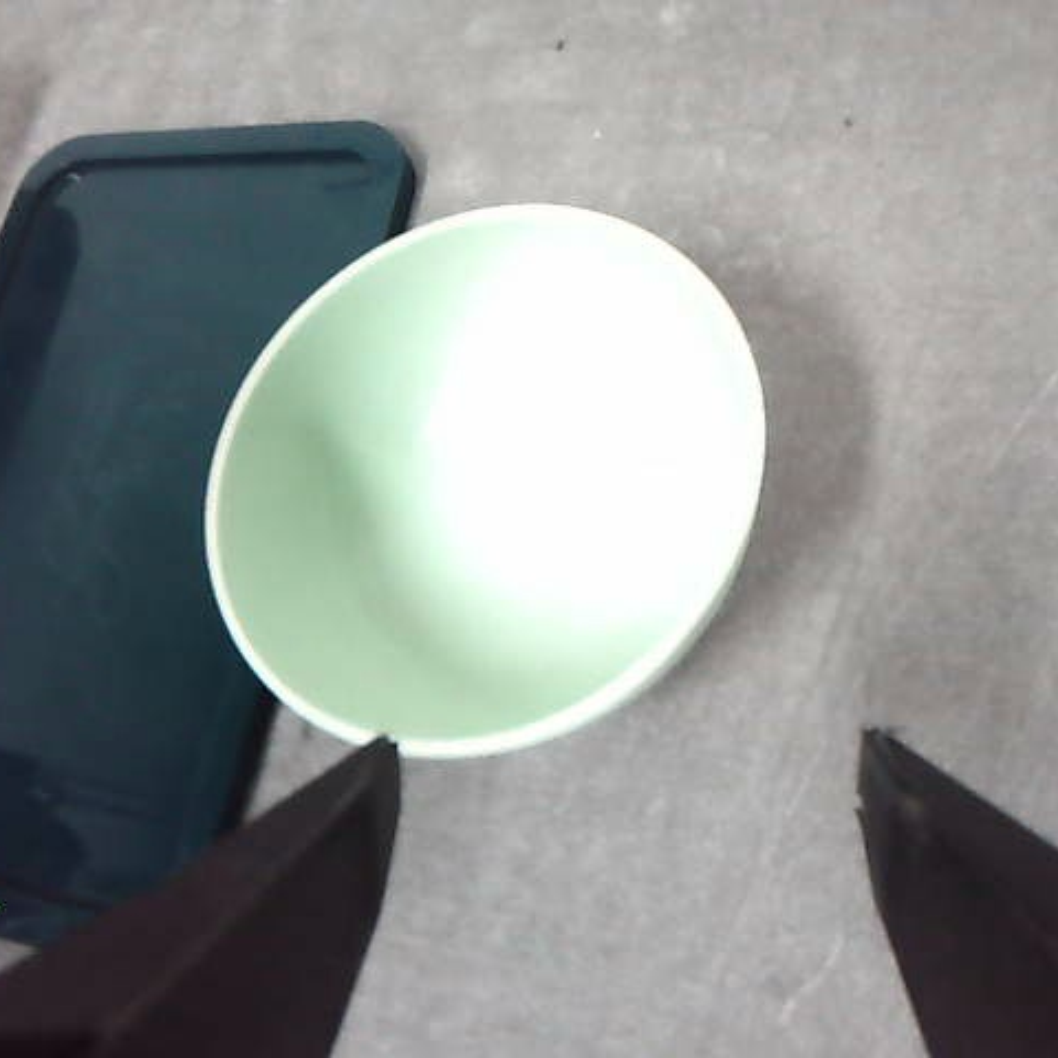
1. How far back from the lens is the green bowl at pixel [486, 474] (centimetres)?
Looks like 29.4 centimetres.
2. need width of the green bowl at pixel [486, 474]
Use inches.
Maybe 5.3 inches.
